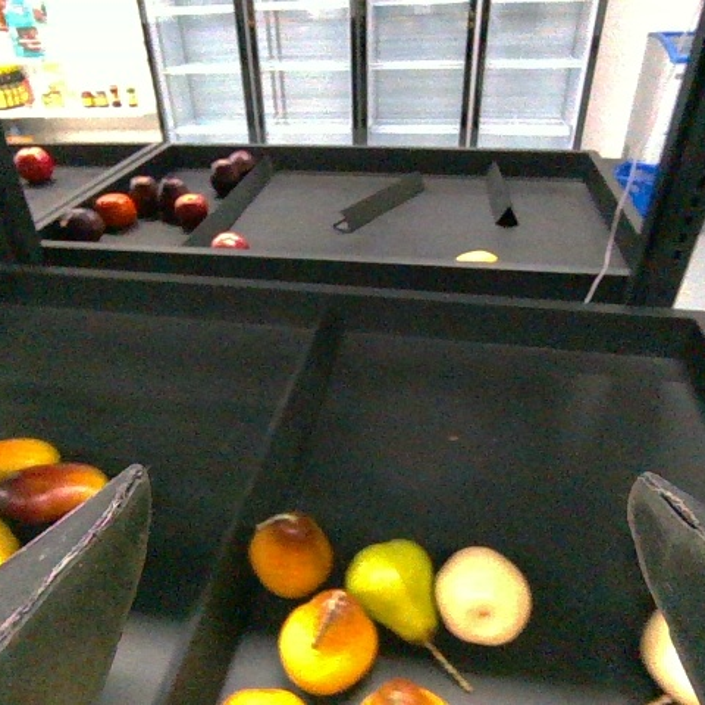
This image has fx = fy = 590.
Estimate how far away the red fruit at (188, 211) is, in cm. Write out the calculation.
True size ≈ 8.3 cm
Endpoints: (178, 222), (204, 196)
Apparent size = √((204 − 178)² + (222 − 196)²) = 37 px
Depth = focal length × true size / apparent size = 590 × 8.3 / 37 = 132.4 cm
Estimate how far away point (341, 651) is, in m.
0.457
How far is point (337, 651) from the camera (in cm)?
45.6
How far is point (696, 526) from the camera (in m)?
0.083
